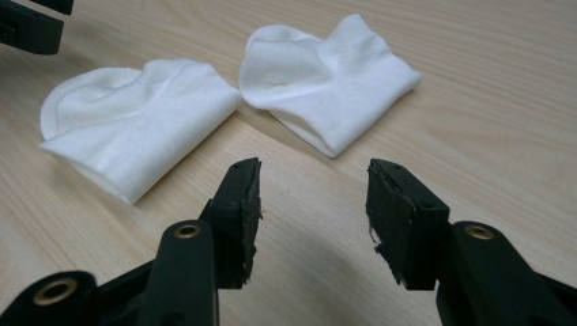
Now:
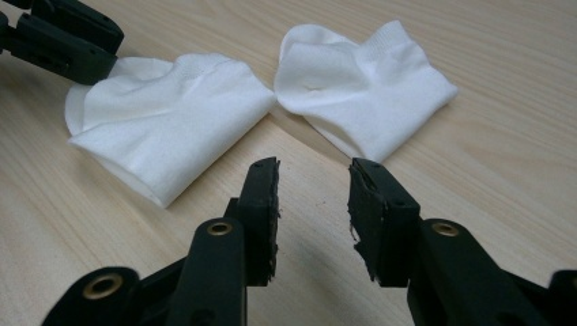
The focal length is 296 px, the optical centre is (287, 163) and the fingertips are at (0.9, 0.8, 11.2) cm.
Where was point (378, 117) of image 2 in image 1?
[340, 106]
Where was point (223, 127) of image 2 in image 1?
[188, 124]
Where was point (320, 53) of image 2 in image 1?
[281, 49]
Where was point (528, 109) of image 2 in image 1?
[494, 90]
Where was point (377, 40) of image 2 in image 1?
[339, 33]
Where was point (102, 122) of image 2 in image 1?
[72, 127]
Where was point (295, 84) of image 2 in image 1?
[259, 81]
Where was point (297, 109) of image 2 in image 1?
[261, 104]
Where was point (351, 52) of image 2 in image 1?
[314, 47]
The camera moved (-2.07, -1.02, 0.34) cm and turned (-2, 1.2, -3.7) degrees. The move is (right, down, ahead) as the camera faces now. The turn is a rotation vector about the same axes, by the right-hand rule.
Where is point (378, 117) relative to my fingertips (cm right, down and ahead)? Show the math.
Same point in image 1: (340, 106)
Lens distortion: small
Without the rotation = (340, 106) rotated by (2, -1.2, 3.7) degrees = (338, 99)
Disparity in x = 338 - 378 = -40 px
Pixels from centre = 338 - 287 = 51 px
Depth = (focal length * move right - pixels from centre * move ahead) / disparity = (296 * (-2.07) - 51 * 0.34) / (-40) = (-612.72 - 17.34) / (-40) = -630.06 / (-40) = 15.8 cm
Right of the camera = (x - centre x) * depth / focal length = (378 - 287) * 15.8 / 296 = 4.9 cm
Down from the camera = (y - centre y) * depth / focal length = (117 - 163) * 15.8 / 296 = -2.5 cm
Offset = (right, down, depth) - fingertips = (4.9, -2.5, 15.8) - (0.9, 0.8, 11.2) = (4.0, -3.3, 4.6) cm
If I closed now, would that point be between the fingertips? no
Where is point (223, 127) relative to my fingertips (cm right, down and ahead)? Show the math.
Same point in image 1: (188, 124)
Lens distortion: small
Without the rotation = (188, 124) rotated by (2, -1.2, 3.7) degrees = (184, 107)
Disparity in x = 184 - 223 = -39 px
Pixels from centre = 184 - 287 = -103 px
Depth = (focal length * move right - pixels from centre * move ahead) / disparity = (296 * (-2.07) - (-103) * 0.34) / (-39) = (-612.72 - (-35.02)) / (-39) = -577.7 / (-39) = 14.8 cm
Right of the camera = (x - centre x) * depth / focal length = (223 - 287) * 14.8 / 296 = -3.2 cm
Down from the camera = (y - centre y) * depth / focal length = (127 - 163) * 14.8 / 296 = -1.8 cm
Offset = (right, down, depth) - fingertips = (-3.2, -1.8, 14.8) - (0.9, 0.8, 11.2) = (-4.1, -2.6, 3.6) cm
If I closed now, would that point be between the fingertips? no
